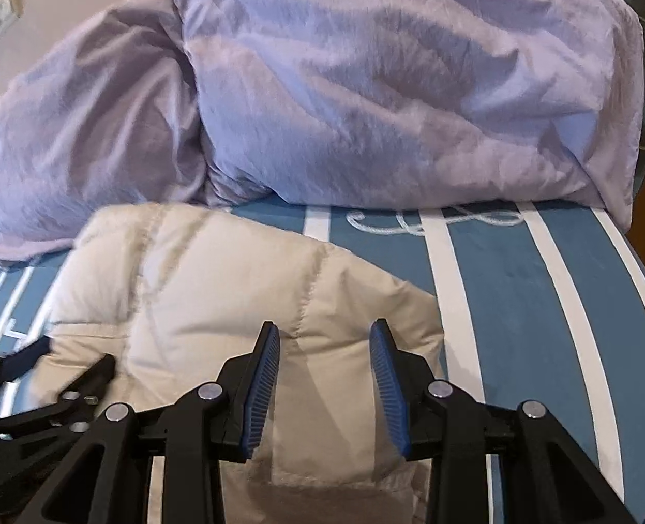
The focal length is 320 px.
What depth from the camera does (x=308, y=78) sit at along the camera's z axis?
25.9cm

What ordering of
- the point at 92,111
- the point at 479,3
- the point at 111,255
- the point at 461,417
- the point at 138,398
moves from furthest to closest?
the point at 92,111 → the point at 479,3 → the point at 111,255 → the point at 138,398 → the point at 461,417

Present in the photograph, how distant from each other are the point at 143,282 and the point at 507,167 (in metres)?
0.354

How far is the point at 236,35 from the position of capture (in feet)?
0.878

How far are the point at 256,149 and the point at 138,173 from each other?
6.73 inches

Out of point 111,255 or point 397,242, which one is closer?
point 111,255

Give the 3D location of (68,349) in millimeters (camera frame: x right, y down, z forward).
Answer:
(-165, 59, 153)

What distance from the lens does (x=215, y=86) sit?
28.1 cm

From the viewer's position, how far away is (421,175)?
1.009 ft

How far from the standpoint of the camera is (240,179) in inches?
14.69

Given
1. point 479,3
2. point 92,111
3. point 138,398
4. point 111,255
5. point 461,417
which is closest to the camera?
point 461,417

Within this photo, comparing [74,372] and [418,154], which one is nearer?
[74,372]

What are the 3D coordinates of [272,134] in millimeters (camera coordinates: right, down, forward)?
(-50, -126, 298)

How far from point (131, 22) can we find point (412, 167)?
392mm

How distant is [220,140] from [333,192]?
14.2 cm

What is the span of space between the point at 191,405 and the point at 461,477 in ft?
0.212

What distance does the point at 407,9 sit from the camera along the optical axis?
0.697 ft

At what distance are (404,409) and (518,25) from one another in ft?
1.215

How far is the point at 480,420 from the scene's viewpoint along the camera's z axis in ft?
0.213

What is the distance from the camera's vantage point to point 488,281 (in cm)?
27.8

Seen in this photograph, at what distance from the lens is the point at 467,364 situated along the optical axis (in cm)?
23.1

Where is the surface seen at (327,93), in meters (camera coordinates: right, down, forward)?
(0.004, -0.153, 0.263)

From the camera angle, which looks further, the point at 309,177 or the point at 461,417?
the point at 309,177
